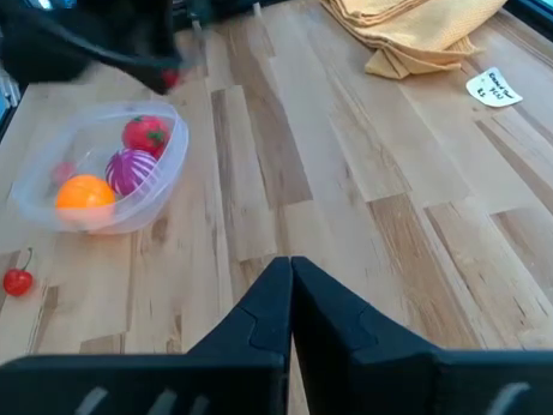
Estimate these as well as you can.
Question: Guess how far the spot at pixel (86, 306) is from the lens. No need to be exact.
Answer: around 34 cm

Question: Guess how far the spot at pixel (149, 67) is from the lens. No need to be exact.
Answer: around 21 cm

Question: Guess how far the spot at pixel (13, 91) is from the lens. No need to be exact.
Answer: around 59 cm

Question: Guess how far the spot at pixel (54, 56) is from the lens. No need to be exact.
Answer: around 22 cm

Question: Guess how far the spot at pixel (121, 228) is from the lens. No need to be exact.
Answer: around 37 cm

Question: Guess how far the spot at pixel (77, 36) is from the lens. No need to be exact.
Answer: around 21 cm

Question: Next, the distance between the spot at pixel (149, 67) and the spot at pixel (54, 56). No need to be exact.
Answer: around 6 cm

